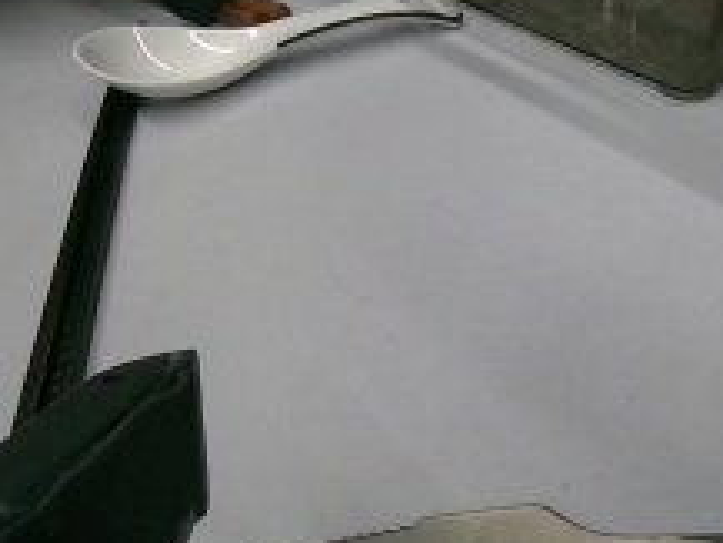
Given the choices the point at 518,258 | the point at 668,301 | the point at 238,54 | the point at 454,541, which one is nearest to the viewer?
the point at 454,541

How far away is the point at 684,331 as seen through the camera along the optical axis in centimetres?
15.9

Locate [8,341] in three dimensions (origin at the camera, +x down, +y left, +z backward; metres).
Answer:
(0.019, 0.094, -0.209)

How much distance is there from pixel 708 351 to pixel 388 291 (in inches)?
3.16

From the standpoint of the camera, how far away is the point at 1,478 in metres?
0.064

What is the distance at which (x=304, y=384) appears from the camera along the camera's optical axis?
0.174m

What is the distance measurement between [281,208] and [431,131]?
0.175 ft

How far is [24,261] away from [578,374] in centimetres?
16.7

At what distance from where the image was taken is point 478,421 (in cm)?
15.6

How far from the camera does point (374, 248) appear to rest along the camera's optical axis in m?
0.202

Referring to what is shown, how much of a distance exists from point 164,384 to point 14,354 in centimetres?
14.3

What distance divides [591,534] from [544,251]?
0.079 m

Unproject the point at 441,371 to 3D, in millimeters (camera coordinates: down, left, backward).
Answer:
(23, -19, -167)

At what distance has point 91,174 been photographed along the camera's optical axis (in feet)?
0.820

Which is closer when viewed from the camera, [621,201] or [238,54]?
[621,201]

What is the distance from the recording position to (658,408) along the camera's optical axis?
14.7cm

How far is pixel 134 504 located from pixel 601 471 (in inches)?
3.92

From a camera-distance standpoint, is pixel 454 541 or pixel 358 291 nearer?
pixel 454 541

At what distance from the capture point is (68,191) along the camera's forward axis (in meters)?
0.253

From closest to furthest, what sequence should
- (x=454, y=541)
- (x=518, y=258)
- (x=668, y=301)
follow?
(x=454, y=541)
(x=668, y=301)
(x=518, y=258)

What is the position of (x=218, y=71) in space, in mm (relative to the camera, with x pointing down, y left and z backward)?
(-69, 48, -265)

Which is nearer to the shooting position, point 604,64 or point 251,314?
point 251,314

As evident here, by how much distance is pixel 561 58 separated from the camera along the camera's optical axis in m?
0.245
